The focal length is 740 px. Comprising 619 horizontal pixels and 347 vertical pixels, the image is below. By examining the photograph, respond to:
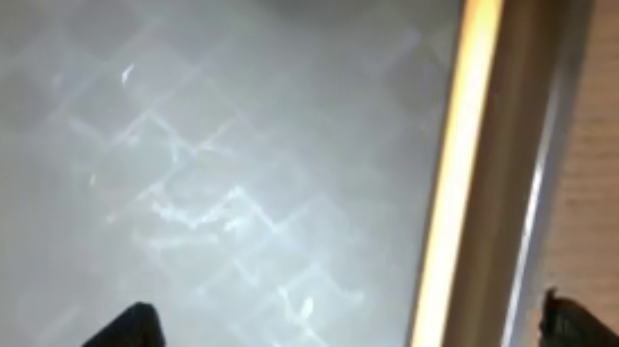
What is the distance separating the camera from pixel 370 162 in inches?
6.14

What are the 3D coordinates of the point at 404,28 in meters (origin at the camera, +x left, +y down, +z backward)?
(-0.019, -0.029, -0.143)

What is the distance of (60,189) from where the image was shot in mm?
161

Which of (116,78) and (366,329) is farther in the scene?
(366,329)

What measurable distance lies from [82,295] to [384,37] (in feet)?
0.297

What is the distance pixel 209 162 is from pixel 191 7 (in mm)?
33

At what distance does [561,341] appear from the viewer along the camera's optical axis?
91 mm

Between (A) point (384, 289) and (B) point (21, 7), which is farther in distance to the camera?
(A) point (384, 289)

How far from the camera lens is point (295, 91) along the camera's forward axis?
14.9cm

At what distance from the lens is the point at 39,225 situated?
16.5 centimetres

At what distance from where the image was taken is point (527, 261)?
0.540ft

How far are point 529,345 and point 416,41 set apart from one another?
0.081 m

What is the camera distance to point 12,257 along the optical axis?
0.553ft

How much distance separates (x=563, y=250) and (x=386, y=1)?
0.071m

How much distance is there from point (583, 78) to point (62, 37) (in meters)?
0.105

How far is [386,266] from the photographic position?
167mm

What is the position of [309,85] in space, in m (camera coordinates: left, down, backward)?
(0.000, -0.018, -0.149)

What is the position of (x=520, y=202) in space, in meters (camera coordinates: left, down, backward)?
(-0.045, 0.006, -0.157)

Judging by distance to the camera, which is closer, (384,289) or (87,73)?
(87,73)

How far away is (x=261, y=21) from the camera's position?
14.3cm
